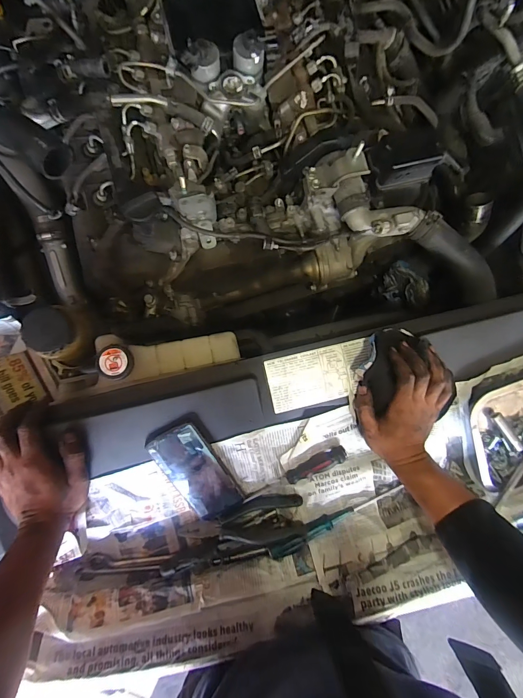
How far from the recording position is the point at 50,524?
44.3 centimetres

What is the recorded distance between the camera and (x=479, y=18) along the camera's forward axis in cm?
59.3

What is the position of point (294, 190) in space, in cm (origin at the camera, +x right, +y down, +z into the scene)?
(6.7, -31.8, 69.3)

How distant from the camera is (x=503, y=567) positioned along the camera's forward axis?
41.3 cm

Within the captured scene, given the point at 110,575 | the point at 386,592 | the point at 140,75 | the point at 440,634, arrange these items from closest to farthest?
the point at 386,592
the point at 110,575
the point at 140,75
the point at 440,634

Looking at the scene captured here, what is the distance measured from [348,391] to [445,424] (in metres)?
0.20

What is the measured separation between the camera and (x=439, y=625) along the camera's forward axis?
1.56 m

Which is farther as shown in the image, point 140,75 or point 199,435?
point 140,75

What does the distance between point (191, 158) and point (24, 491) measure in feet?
1.89

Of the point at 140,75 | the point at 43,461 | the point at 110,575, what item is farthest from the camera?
the point at 140,75

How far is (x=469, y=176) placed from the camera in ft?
2.47

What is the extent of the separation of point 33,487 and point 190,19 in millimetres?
815

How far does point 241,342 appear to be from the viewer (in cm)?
55.5

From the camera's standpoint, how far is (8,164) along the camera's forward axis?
0.55 meters

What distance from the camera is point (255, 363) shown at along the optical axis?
1.640ft

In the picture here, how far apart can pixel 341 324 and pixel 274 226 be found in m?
0.23

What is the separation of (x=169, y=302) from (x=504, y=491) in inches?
26.37

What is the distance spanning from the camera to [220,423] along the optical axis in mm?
494

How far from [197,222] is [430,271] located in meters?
0.55

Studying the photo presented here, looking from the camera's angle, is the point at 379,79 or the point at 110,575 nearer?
the point at 110,575

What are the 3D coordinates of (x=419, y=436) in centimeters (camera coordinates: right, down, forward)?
(23.1, 12.8, 50.5)

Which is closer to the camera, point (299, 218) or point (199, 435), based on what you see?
point (199, 435)

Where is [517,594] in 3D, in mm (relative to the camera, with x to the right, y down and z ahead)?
(292, 280, 394)
